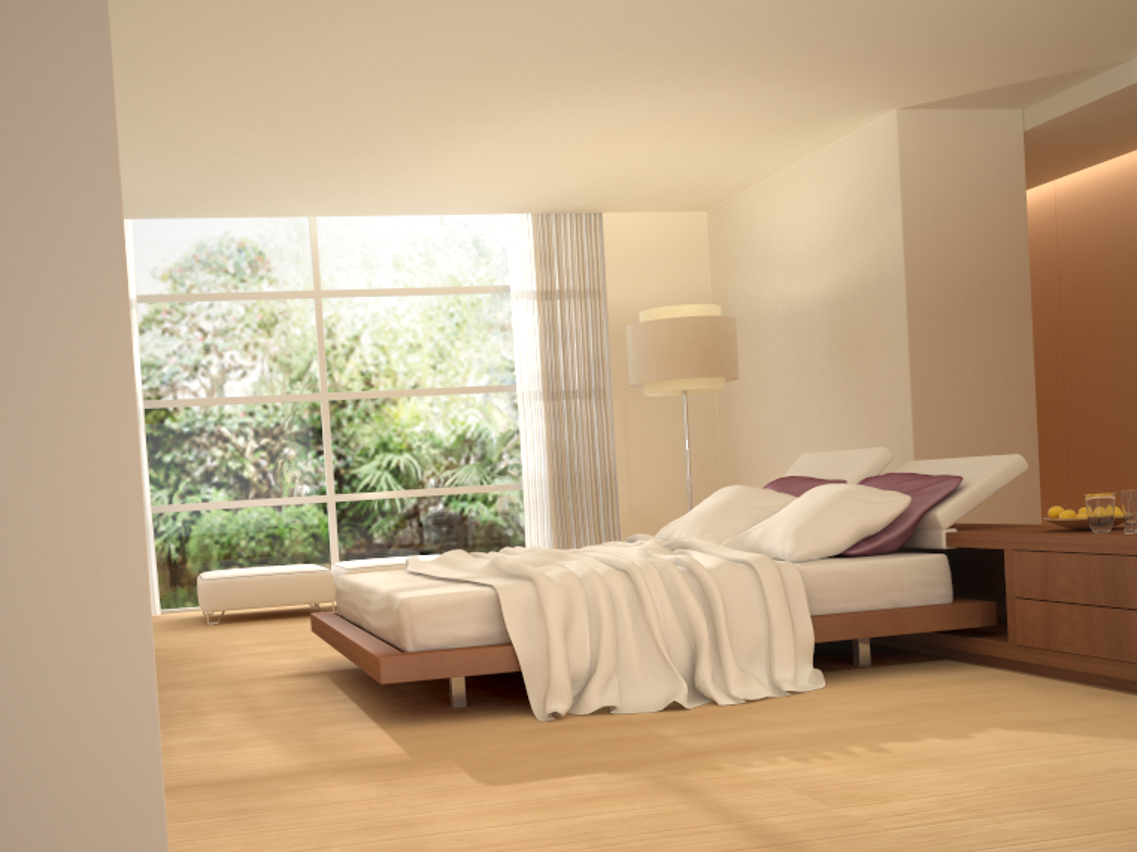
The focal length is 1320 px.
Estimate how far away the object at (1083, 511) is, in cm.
506.7
